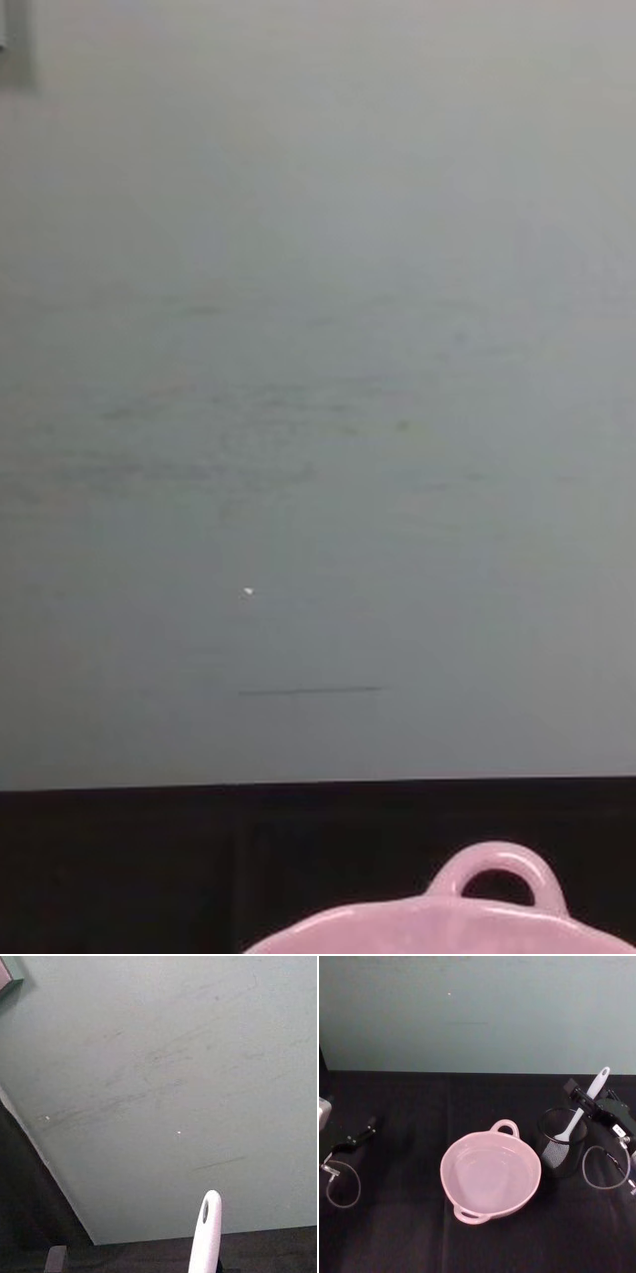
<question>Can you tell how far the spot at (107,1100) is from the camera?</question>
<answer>31.5 inches</answer>
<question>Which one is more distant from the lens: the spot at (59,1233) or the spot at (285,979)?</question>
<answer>The spot at (59,1233)</answer>
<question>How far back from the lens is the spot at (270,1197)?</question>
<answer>29.4 inches</answer>
